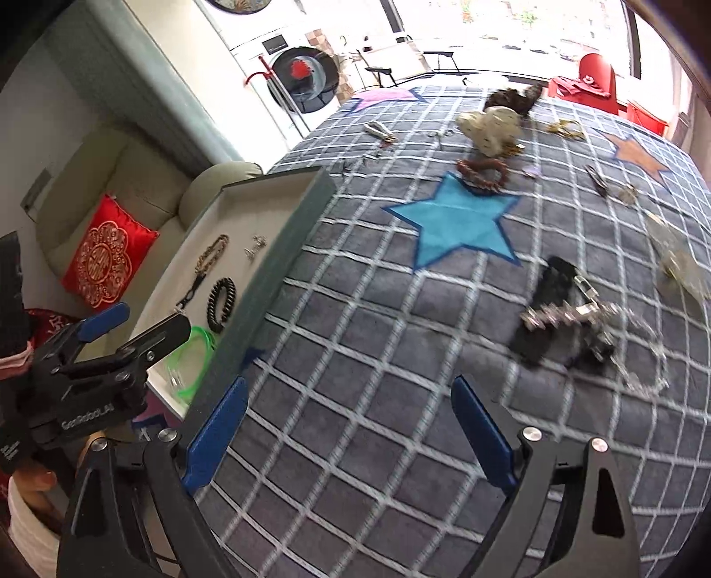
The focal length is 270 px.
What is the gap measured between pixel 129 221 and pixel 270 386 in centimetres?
98.4

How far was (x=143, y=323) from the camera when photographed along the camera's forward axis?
30.2cm

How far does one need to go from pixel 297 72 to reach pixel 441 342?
1801 mm

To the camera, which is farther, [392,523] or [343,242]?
[343,242]

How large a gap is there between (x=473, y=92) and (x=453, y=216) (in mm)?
365

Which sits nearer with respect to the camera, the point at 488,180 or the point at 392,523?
the point at 392,523

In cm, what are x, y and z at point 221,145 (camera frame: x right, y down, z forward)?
(-46.9, -58.7, 81.2)

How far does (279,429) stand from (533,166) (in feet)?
1.154

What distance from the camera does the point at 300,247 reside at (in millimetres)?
267

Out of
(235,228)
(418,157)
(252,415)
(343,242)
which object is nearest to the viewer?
(252,415)

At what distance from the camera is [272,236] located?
29.6 cm

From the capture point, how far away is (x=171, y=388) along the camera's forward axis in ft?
0.773

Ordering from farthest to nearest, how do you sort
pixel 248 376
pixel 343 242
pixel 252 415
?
pixel 343 242, pixel 248 376, pixel 252 415

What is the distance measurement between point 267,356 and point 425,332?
0.128 m

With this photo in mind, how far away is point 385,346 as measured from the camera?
18.8 centimetres

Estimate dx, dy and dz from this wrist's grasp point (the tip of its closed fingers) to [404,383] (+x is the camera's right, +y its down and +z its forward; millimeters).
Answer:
(36, 15, 41)

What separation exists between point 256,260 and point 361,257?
0.403 feet

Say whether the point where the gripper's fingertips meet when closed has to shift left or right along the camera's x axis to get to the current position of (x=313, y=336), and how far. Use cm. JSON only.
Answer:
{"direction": "left", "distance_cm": 2.9}

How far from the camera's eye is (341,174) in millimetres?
319

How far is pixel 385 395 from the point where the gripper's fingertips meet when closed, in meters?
0.053

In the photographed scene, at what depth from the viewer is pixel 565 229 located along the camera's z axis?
173 millimetres

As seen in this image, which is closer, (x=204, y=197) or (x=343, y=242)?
(x=343, y=242)

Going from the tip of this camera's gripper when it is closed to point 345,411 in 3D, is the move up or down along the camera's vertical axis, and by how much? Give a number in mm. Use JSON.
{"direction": "down", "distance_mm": 36}

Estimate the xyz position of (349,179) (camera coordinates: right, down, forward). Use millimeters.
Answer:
(2, -150, 305)

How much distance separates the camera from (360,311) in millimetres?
209

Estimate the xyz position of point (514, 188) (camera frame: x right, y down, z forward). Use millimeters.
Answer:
(162, -112, 213)

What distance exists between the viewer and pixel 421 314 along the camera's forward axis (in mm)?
189
